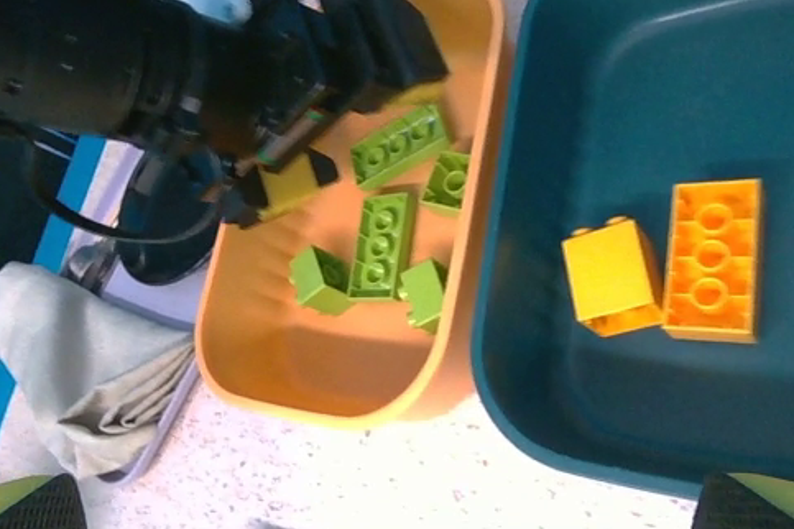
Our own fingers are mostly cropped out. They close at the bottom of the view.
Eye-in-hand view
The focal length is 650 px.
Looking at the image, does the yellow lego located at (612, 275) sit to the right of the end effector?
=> Yep.
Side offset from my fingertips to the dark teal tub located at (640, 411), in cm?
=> Right: 11.0 cm.
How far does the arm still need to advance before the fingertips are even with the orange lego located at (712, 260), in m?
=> 0.167 m.
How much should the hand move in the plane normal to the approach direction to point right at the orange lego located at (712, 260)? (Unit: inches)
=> Right: 5.2 in; down: 1.5 in.
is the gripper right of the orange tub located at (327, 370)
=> Yep.
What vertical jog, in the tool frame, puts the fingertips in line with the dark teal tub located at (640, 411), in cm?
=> Down: 10.4 cm.
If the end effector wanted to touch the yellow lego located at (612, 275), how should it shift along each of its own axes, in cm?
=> Right: 9.6 cm; down: 4.9 cm; forward: 17.3 cm.
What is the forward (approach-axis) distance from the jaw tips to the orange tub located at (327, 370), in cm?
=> 24.5 cm.
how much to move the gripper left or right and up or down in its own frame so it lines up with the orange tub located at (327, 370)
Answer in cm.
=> Left: 3.2 cm; down: 14.8 cm.
